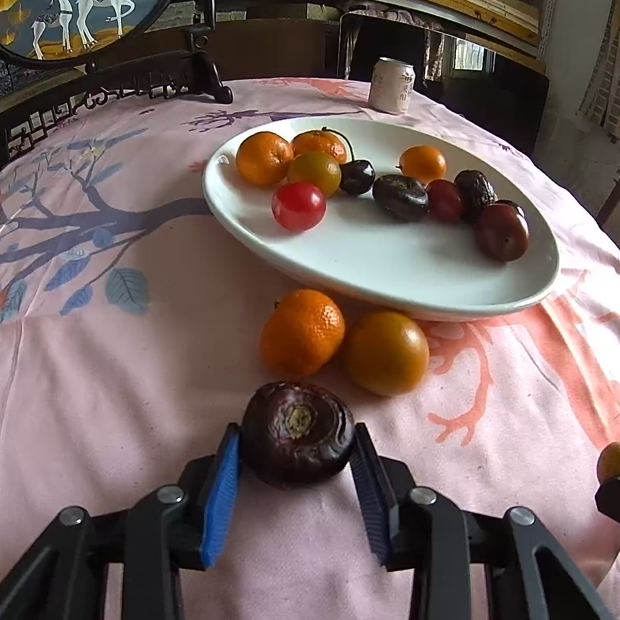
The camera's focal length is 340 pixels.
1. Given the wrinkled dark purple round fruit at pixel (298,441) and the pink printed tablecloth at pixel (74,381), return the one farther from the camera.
the pink printed tablecloth
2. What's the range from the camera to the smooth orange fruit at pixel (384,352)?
12.8 cm
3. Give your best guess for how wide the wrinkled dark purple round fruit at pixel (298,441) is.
3.9 cm
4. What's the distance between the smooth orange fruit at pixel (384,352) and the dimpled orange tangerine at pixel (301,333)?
3.3 cm
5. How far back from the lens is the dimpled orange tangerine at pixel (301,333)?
12.9 cm
